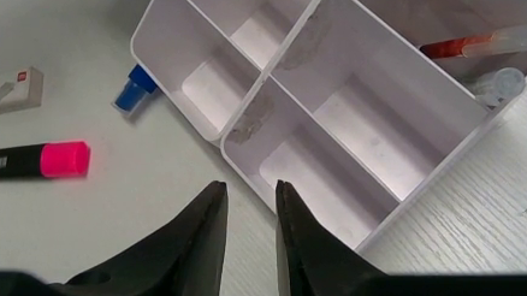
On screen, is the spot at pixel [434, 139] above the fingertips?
Yes.
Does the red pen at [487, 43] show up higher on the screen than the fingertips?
Yes.
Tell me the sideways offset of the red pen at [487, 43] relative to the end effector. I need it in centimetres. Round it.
Best guess: 10 centimeters to the right.
